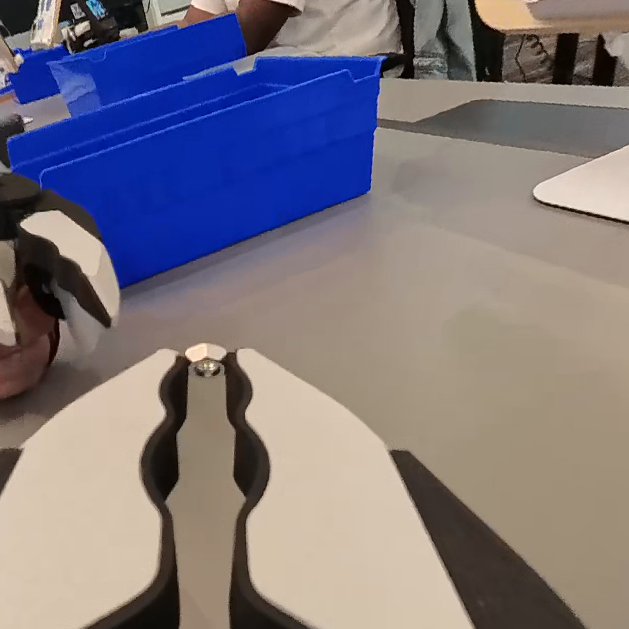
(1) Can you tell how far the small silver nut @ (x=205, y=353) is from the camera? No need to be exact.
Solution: Close to 14 cm.
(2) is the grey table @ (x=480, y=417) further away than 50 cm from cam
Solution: no
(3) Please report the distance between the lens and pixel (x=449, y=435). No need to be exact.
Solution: Depth: 25 cm.
